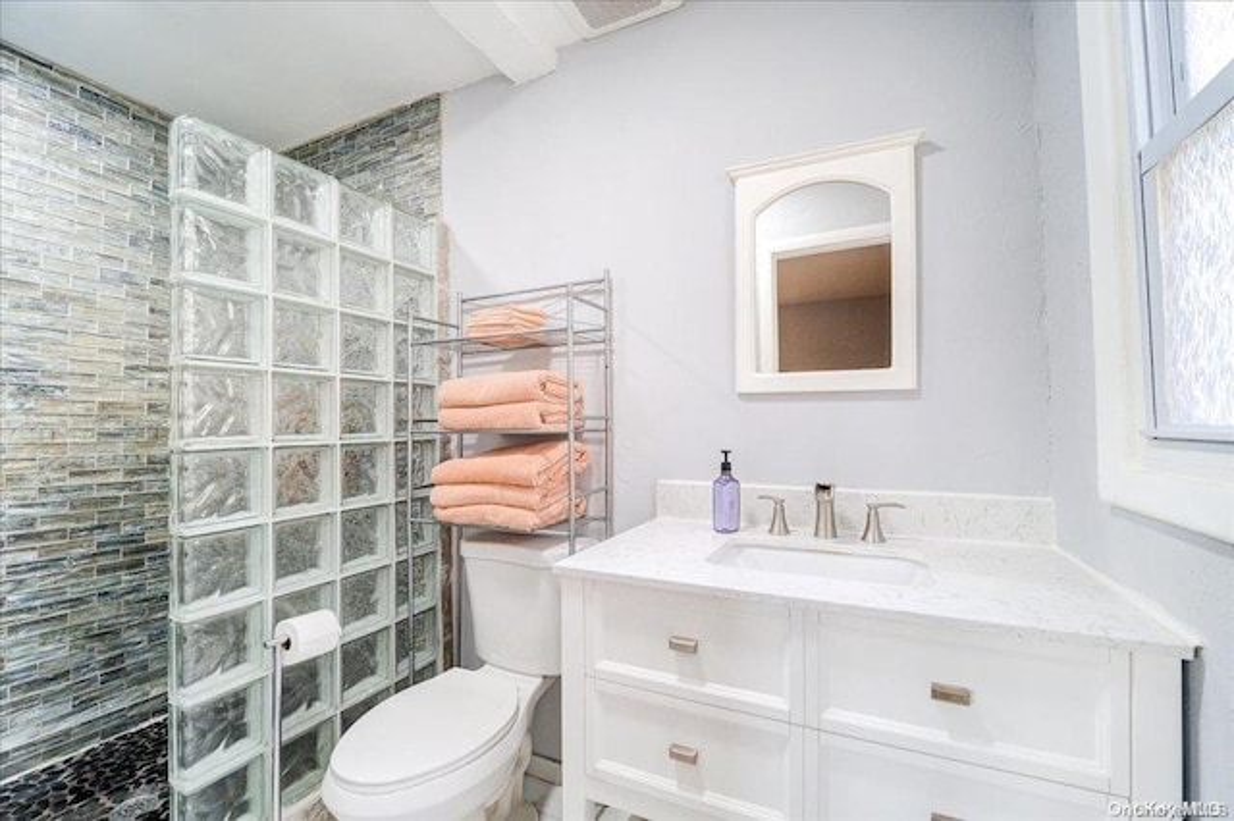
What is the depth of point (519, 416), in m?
1.450
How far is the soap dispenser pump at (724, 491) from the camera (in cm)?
137.6
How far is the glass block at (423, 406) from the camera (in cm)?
184.2
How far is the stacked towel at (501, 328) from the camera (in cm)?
156.9
